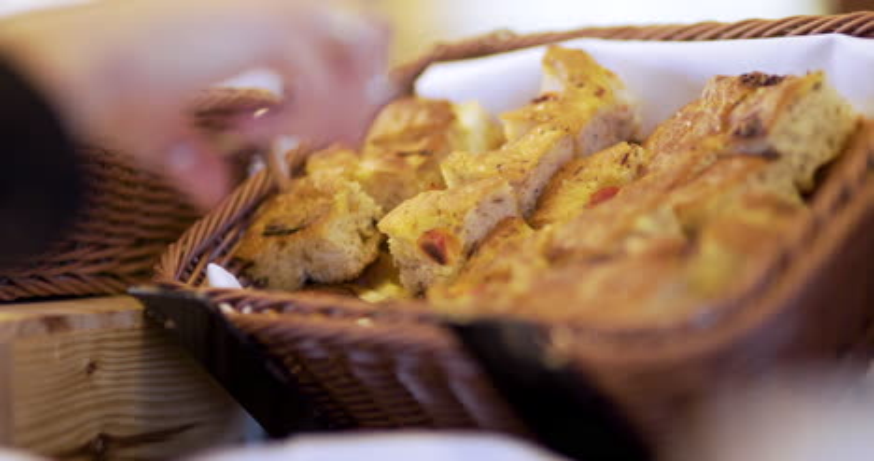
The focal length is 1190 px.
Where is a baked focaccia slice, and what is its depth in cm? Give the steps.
Position in the image: (757, 125)
Opposite edges: (647, 140), (858, 116)
Size in the image = √((858 − 647)² + (140 − 116)²) = 212 px
Actual size ≈ 9.5 cm
Depth = focal length × actual size / size in the image = 1190 × 9.5 / 212 = 53.3 cm
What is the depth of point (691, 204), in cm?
49.7
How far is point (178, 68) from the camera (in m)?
0.547
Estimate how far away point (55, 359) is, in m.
0.617
